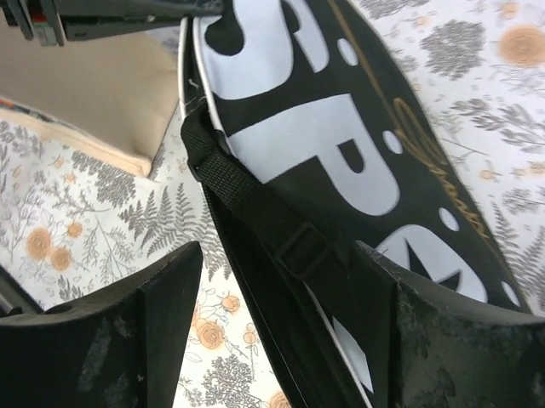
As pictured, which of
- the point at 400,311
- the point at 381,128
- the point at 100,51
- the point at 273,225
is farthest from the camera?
the point at 100,51

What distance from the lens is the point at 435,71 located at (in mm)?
326

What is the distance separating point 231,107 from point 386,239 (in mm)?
107

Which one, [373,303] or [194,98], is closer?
[373,303]

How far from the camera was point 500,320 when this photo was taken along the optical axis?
0.202 feet

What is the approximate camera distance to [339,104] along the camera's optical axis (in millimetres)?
200

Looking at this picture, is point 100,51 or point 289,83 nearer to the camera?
point 289,83

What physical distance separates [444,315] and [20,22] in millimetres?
199

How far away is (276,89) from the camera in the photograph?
178 millimetres

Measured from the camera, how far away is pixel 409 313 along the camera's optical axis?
80 mm

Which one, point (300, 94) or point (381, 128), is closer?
point (300, 94)

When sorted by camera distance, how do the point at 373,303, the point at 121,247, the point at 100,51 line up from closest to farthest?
1. the point at 373,303
2. the point at 100,51
3. the point at 121,247

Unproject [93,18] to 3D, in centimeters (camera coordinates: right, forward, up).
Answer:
(-8.9, 16.0, 9.2)

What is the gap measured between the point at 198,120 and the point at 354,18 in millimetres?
179

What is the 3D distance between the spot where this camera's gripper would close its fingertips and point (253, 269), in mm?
17

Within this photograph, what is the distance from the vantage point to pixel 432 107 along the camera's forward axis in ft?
1.058

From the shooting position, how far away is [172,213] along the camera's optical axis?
374 mm

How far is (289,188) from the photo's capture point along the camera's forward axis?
160 millimetres

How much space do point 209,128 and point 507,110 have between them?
11.46 inches

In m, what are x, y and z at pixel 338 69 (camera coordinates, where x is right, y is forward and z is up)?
(0.040, 0.213, 0.089)

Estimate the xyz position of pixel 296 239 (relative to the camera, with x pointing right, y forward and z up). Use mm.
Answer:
(9, 148, -14)

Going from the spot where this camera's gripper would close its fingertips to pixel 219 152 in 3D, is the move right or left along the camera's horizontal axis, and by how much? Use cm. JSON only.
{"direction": "left", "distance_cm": 2.5}

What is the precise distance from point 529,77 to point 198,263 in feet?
1.131

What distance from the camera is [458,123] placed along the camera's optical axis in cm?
31.4

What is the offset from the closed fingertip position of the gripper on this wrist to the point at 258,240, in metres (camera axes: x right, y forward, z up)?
(-0.006, 0.009, 0.004)

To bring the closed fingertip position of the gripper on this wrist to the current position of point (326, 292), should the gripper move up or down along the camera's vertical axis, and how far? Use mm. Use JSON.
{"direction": "down", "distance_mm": 18}

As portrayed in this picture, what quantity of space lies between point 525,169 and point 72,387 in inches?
14.10
